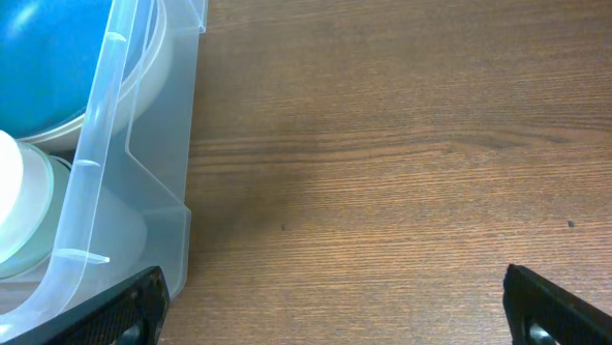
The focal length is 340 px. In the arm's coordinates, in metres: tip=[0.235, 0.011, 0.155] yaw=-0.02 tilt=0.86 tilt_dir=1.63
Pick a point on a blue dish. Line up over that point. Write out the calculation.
Blue dish: at (54, 7)
Spot straight below the gripper: (349, 305)
Offset right in the picture ≈ -0.293 m
Offset up in the picture ≈ 0.278 m
Picture right, in the arm's axes = (cos(yaw), sin(yaw)) = (cos(-0.02), sin(-0.02)) = (1.000, -0.020)
Picture up, in the arm's axes = (-sin(yaw), cos(yaw)) = (0.020, 1.000)
Move = offset right * picture right + offset up * picture up = -0.293 * (1.000, -0.020) + 0.278 * (0.020, 1.000) = (-0.287, 0.284) m
New position = tip + move = (0.235, 0.011) + (-0.287, 0.284) = (-0.052, 0.295) m
Distance to move = sqrt((-0.287)^2 + 0.284^2) = 0.404 m
Lined up before moving (within 0.02 m)? 0.404 >= 0.02, so no
